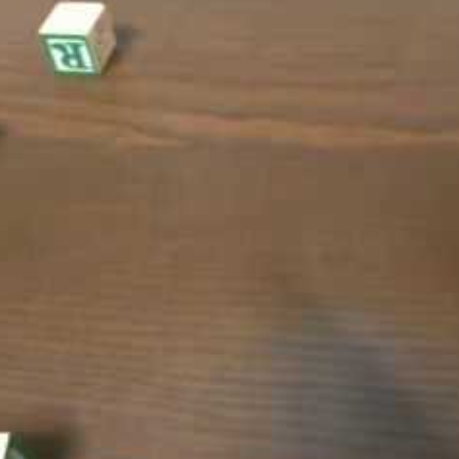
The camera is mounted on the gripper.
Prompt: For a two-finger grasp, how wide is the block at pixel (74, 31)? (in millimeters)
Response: About 42 millimetres.

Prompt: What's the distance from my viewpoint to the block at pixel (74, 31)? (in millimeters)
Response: About 344 millimetres.

